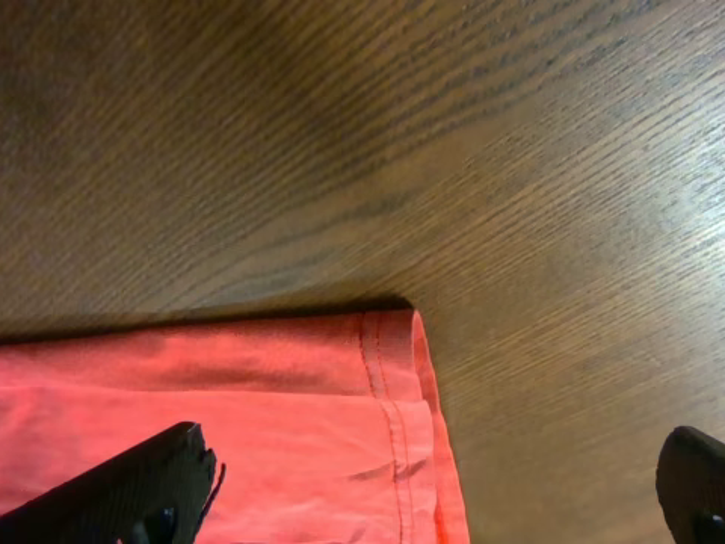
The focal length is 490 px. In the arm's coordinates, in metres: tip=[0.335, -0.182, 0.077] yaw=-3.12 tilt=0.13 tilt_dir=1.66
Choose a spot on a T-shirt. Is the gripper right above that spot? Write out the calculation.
T-shirt: at (182, 408)
Where the gripper would land: (433, 239)
Offset right in the image: about -0.109 m
Offset up in the image: about -0.083 m
Image right, in the arm's axes = (cos(yaw), sin(yaw)) = (cos(-3.12), sin(-3.12)) = (-1.000, -0.022)
Image up, in the arm's axes = (-sin(yaw), cos(yaw)) = (0.022, -1.000)
Move = offset right * image right + offset up * image up = -0.109 * (-1.000, -0.022) + (-0.083) * (0.022, -1.000) = (0.107, 0.085) m
Target = tip + move = (0.335, -0.182) + (0.107, 0.085) = (0.442, -0.097) m
Length of the move = sqrt(0.107^2 + 0.085^2) = 0.137 m
Lined up (within 0.02 m)? 0.137 >= 0.02, so no
